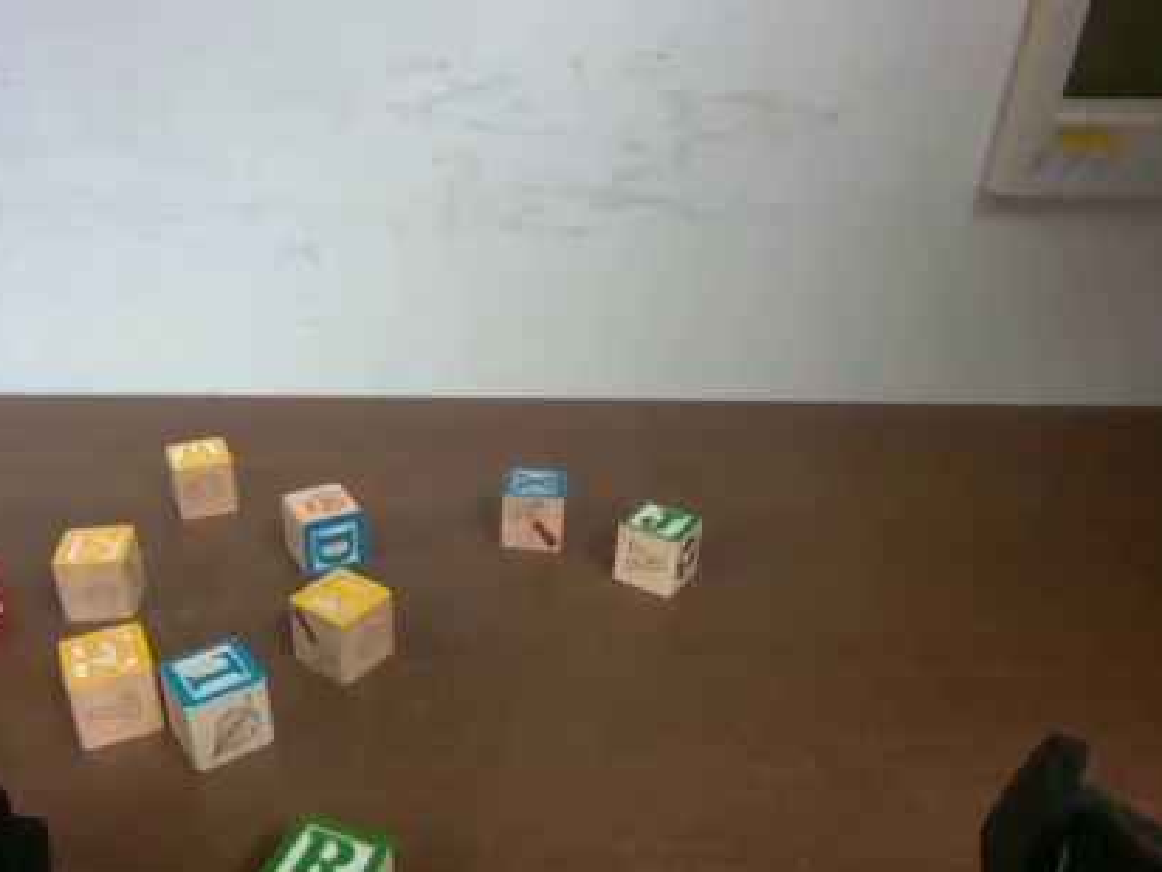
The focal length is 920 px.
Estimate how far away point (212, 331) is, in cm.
60.4
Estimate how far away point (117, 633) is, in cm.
34.5
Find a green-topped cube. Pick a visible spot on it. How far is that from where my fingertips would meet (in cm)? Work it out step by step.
Where the fingertips would meet: at (466, 841), depth ≈ 9.5 cm
Green-topped cube: at (661, 531), depth ≈ 42.1 cm
Forward = object depth − fingertip depth = 42.1 − 9.5 = 32.6 cm
Right of the fingertips ≈ 8.9 cm
Down from the fingertips ≈ -2.3 cm
Straight-line distance = √(forward² + right² + down²) = √(32.6² + 8.9² + (-2.3)²) = 33.9 cm
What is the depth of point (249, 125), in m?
0.539
